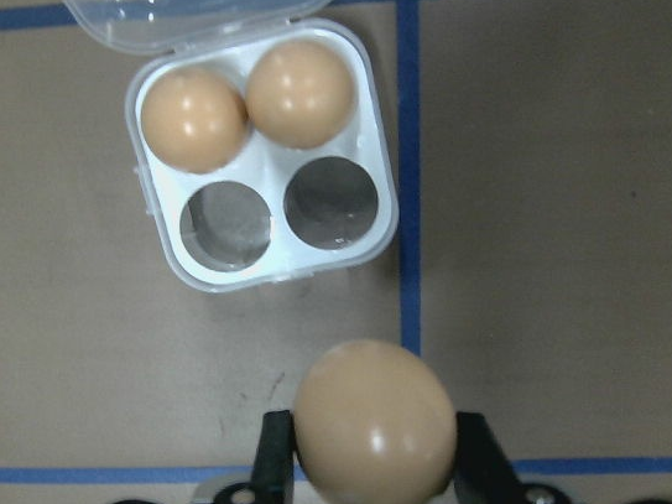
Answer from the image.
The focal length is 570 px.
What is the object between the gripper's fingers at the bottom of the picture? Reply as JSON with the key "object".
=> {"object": "brown egg"}
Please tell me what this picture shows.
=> A robot gripper has a brown egg between its fingers, near an open white four-hole tray that already contains two brown eggs, on a grey-brown surface with blue lines.
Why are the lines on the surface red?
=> They're blue, not red.
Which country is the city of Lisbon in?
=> Portugal
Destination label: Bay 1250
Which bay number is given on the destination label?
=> The destination label gives bay 1250.
Distance of the brown egg located at (374, 429) from the lens? (in cm) Just the number.
=> 13.2
Distance of the brown egg located at (374, 429) relative to the point at (48, 190)? (in cm) Just the number.
=> 21.8
The point at (135, 86) is how far from the camera? (in cm) Just the number.
=> 26.2
